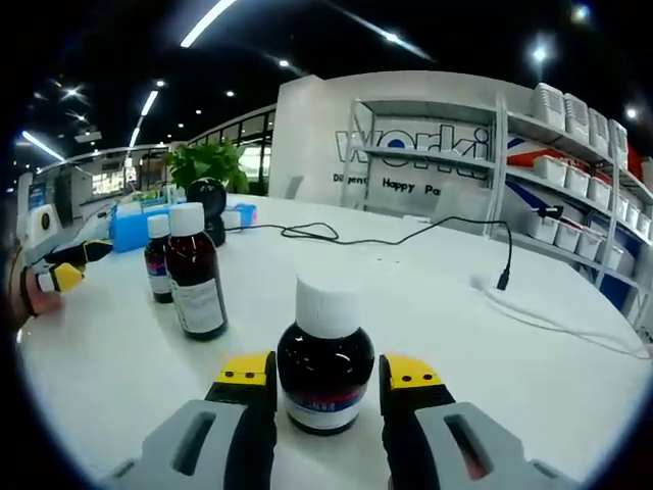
1. Estimate depth: the taller bottle located at <197, 278>. Tell me briefly.
The taller bottle located at <197, 278> sits about 139 mm away.
2. depth of the small dark medicine bottle located at <324, 370>
Tell me briefly.
Somewhere near 79 mm.
3. How far is the white table located at <429, 306> from me, looking through this camera? Tell me briefly.
Around 245 mm.
4. Verify: the spot at <388, 109> has smaller depth from the camera than the spot at <225, 338>. (yes/no)
no
5. Give me the difference in range between the spot at <476, 182> and the spot at <511, 326>, the first being farther. Tell me briefly.
Roughly 1709 mm farther from the camera.
6. What's the depth of the spot at <404, 302> in this frame? Tell me briefly.
It's 253 mm away.
